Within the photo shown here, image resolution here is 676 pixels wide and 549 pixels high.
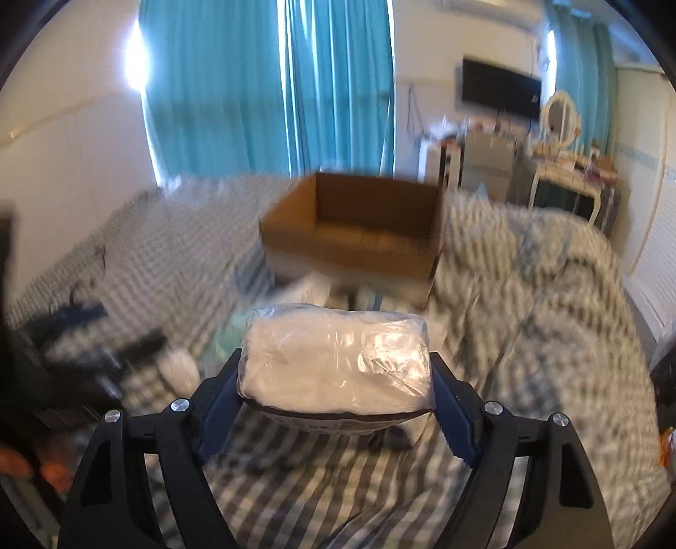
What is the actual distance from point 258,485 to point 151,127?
1233 mm

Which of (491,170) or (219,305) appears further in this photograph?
(491,170)

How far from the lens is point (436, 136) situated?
5.182 ft

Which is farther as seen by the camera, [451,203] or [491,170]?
[491,170]

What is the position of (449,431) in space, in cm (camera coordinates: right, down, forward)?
(3.9, 5.1, 7.3)

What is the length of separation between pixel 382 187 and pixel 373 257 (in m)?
0.183

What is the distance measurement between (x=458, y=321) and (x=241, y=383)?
276mm

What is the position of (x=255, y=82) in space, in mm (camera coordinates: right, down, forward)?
(-586, -1445, 1392)

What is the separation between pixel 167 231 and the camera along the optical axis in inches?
16.58

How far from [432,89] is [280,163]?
1436 mm

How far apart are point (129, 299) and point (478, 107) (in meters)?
2.383

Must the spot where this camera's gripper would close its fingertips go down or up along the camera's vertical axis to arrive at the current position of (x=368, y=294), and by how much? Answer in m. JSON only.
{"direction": "up", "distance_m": 0.024}

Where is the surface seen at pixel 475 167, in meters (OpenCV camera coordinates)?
(1.002, -0.842, 1.555)

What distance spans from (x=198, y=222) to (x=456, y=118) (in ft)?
6.920

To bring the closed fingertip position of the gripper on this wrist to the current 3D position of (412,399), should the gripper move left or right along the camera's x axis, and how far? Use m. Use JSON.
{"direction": "right", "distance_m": 0.026}

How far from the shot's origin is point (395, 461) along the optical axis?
18.7cm

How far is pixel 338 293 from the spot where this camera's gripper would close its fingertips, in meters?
0.197

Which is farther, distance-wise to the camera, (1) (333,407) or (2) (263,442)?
(2) (263,442)

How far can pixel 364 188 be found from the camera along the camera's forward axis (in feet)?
1.350

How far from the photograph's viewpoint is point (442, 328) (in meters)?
0.240

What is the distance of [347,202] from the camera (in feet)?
1.438

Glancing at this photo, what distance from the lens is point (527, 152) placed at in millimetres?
1469

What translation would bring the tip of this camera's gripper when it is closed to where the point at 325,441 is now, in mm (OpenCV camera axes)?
(-11, 102, 69)

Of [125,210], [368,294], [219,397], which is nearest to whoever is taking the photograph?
[219,397]

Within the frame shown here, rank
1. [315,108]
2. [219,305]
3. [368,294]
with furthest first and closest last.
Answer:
1. [315,108]
2. [219,305]
3. [368,294]

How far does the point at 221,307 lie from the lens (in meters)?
0.332

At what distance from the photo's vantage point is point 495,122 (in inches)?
60.66
